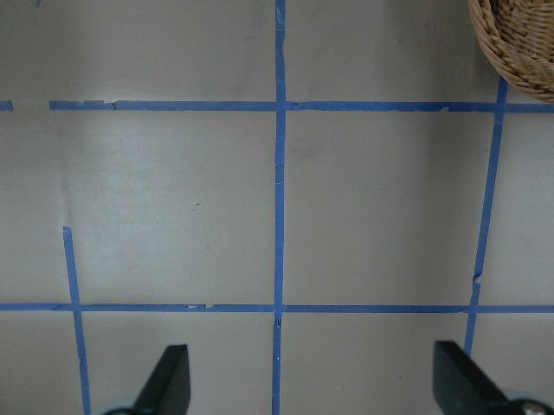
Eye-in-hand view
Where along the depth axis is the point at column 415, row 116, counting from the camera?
Around 43.3 cm.

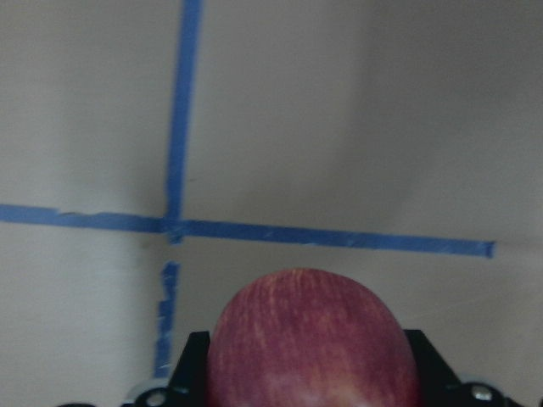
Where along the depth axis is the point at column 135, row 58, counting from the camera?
Around 20.1 cm.

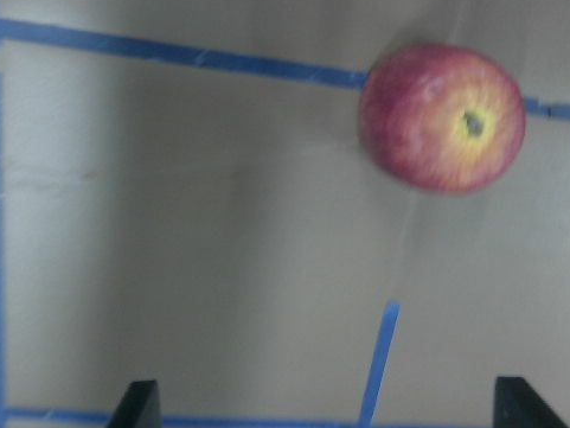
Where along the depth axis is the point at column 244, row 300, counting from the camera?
Around 34.1 cm.

